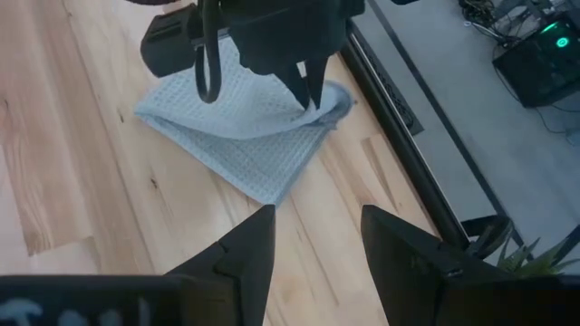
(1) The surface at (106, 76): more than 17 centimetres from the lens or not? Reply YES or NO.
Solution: YES.
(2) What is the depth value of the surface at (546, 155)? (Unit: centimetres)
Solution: 210.0 centimetres.
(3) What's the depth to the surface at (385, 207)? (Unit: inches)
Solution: 14.4 inches.
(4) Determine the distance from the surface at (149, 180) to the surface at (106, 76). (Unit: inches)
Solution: 4.8 inches.
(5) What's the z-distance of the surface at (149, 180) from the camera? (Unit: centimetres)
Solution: 27.9 centimetres.
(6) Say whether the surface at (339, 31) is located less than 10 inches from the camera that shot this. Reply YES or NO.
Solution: YES.
